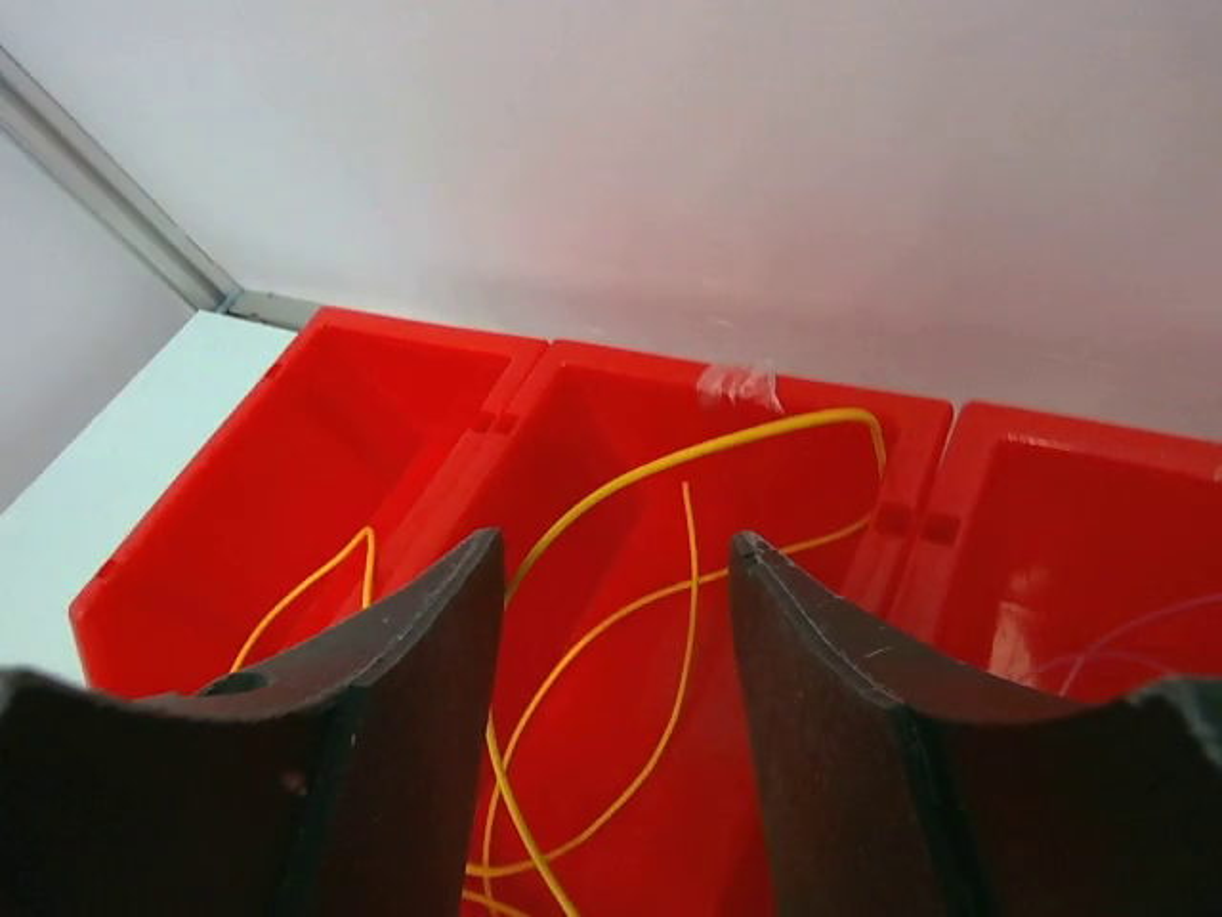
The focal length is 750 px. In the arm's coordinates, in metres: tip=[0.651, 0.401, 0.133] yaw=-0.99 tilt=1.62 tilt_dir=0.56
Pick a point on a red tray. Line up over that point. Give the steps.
Red tray: pixel (1072, 533)
Spot straight below the gripper: (734, 731)
Error right in the picture ≈ 0.092 m
Error up in the picture ≈ 0.013 m
Picture right, in the arm's axes = (cos(yaw), sin(yaw)) = (cos(-0.99), sin(-0.99)) = (0.549, -0.836)
Picture up, in the arm's axes = (-sin(yaw), cos(yaw)) = (0.836, 0.549)
Move = error right · picture right + error up · picture up = 0.092 · (0.549, -0.836) + 0.013 · (0.836, 0.549) = (0.061, -0.070) m
New position = tip + move = (0.651, 0.401) + (0.061, -0.070) = (0.712, 0.331) m
Length of the move = √(0.061² + (-0.070)²) = 0.093 m
Already lined up (within 0.02 m)? 0.093 ≥ 0.02, so no
